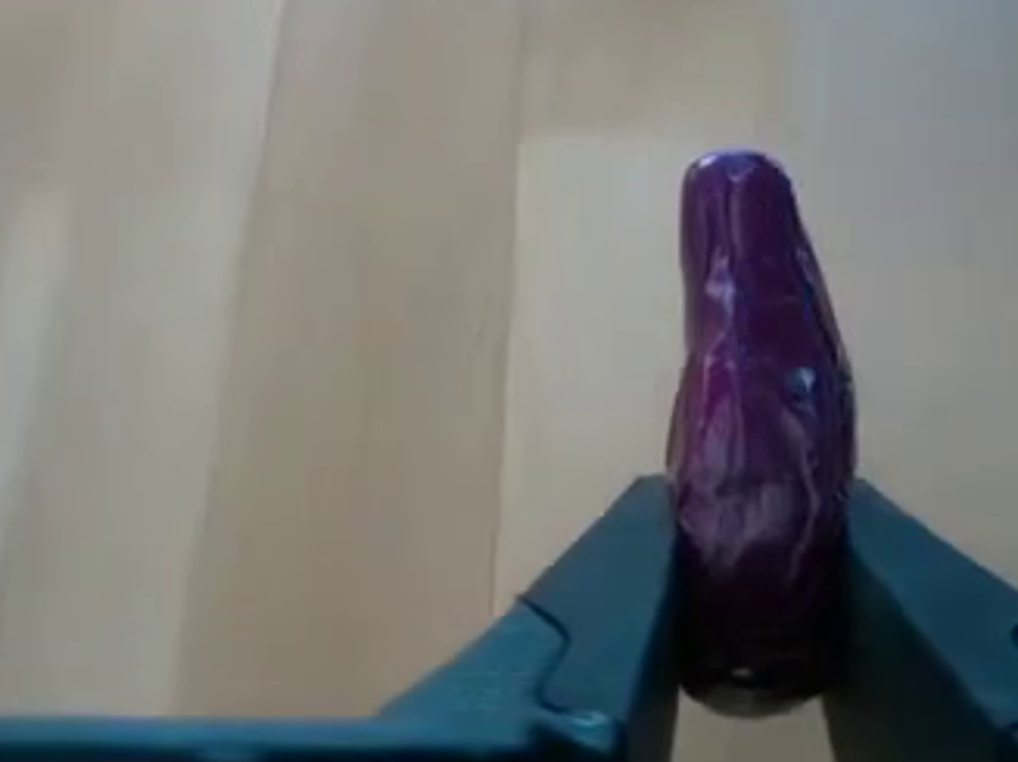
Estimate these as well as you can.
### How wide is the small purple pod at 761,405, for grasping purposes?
Maybe 0.018 m.

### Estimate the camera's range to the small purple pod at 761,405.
That's 0.096 m.

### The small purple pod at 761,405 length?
Somewhere around 0.057 m.

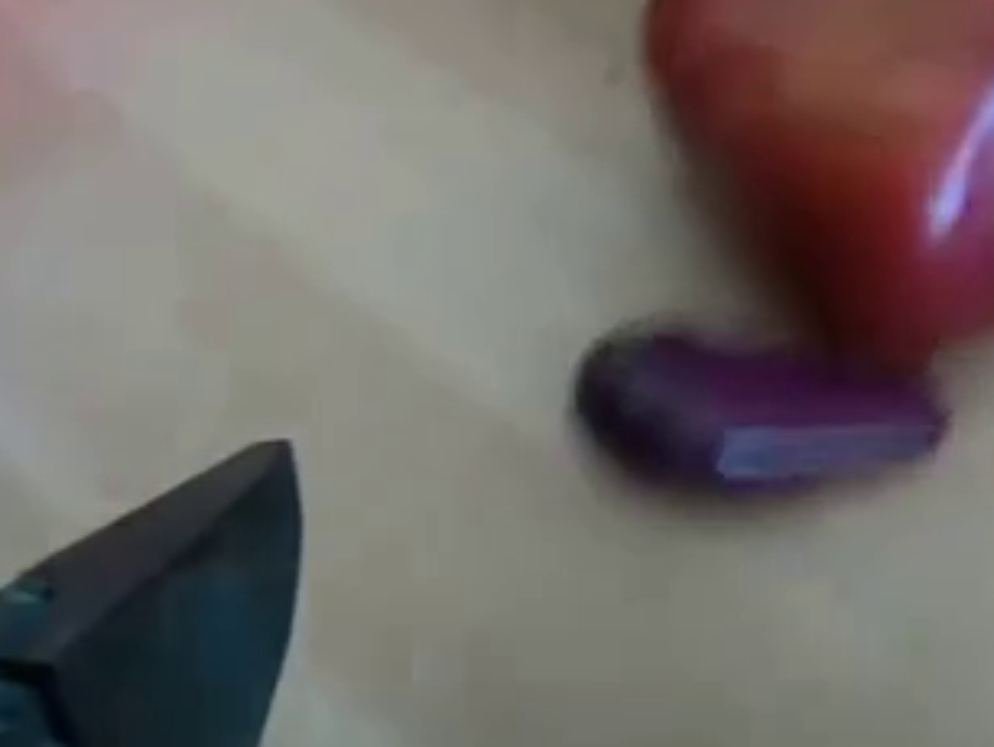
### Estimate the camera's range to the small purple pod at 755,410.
That's 0.156 m.

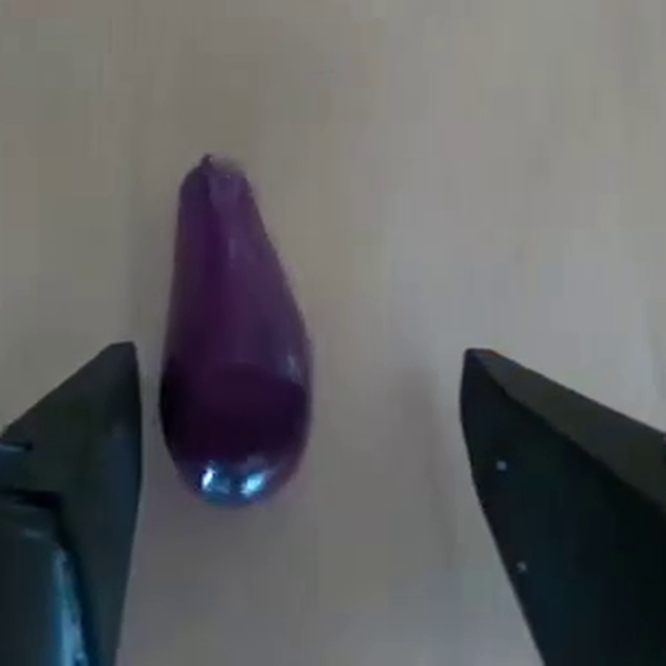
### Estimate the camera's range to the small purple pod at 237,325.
That's 0.108 m.

